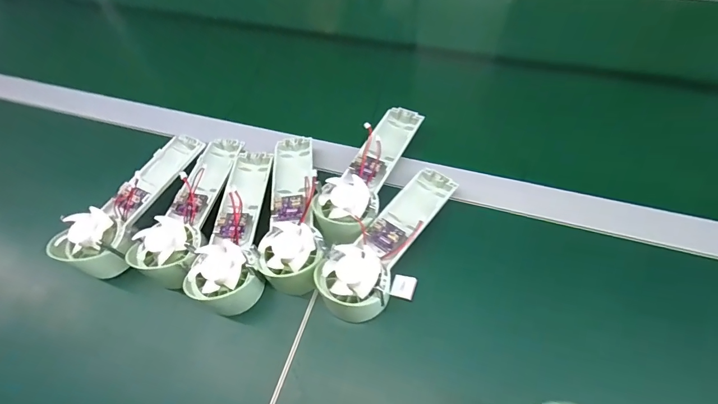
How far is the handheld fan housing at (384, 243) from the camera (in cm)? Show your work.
Edges: (426, 168), (337, 318)
Physical span ≈ 16.4 cm
Span in the image = √((426 - 337)² + (318 - 168)²) = 174 px
Focal length ≈ 390 px
Depth = focal length · physical span / span in the image = 390 · 16.4 / 174 = 36.8 cm
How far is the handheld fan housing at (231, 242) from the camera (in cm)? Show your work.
Edges: (273, 156), (211, 310)
Physical span ≈ 16.6 cm
Span in the image = √((273 - 211)² + (310 - 156)²) = 166 px
Depth = focal length · physical span / span in the image = 390 · 16.6 / 166 = 39.0 cm
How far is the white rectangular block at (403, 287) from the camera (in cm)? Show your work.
Edges: (392, 283), (415, 290)
Physical span ≈ 2.2 cm
Span in the image = √((415 - 392)² + (290 - 283)²) = 24 px
Depth = focal length · physical span / span in the image = 390 · 2.2 / 24 = 35.8 cm
